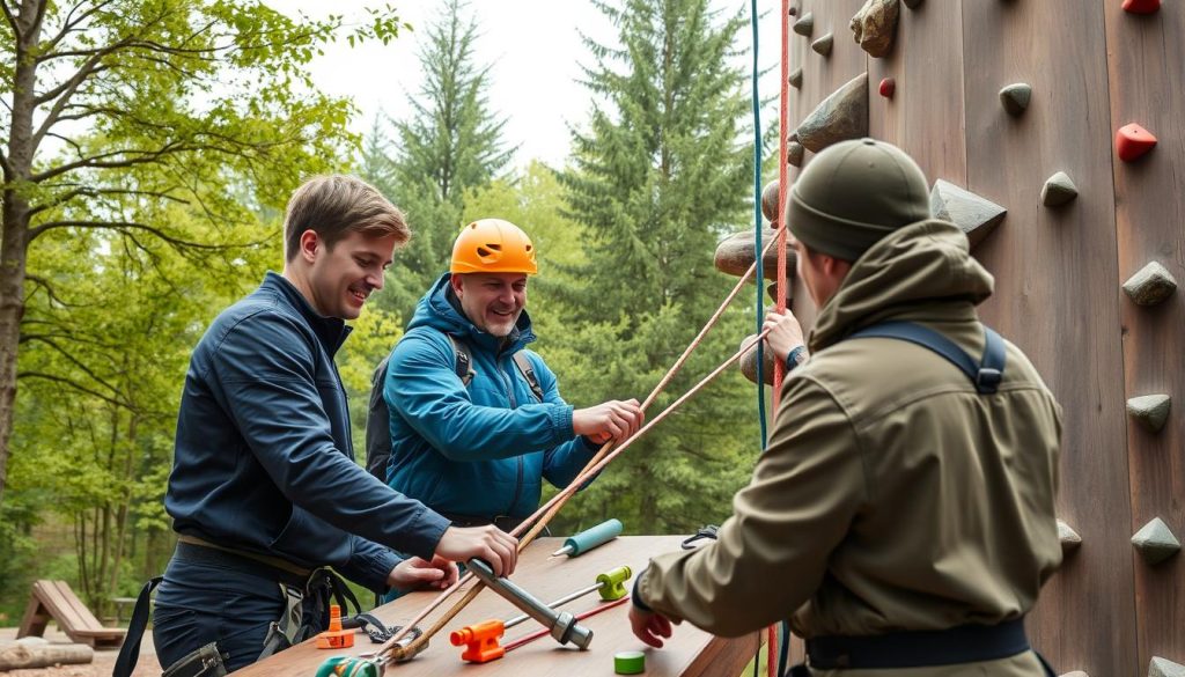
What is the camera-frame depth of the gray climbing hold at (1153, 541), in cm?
257.8
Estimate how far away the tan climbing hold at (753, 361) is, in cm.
509.0
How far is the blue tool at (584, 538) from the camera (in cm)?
393.8
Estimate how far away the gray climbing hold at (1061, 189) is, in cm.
287.7
